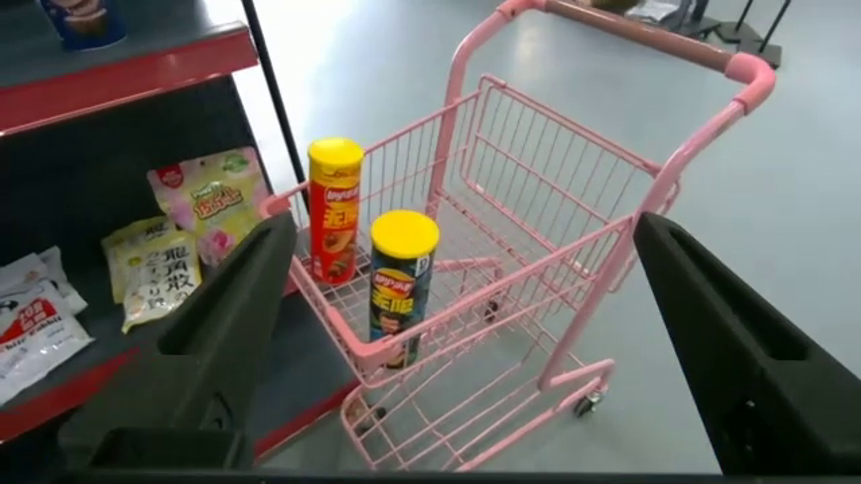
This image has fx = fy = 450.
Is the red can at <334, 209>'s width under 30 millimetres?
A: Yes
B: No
B
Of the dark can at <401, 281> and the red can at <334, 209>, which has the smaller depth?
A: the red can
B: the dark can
B
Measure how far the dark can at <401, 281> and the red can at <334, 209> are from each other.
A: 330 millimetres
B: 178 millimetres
B
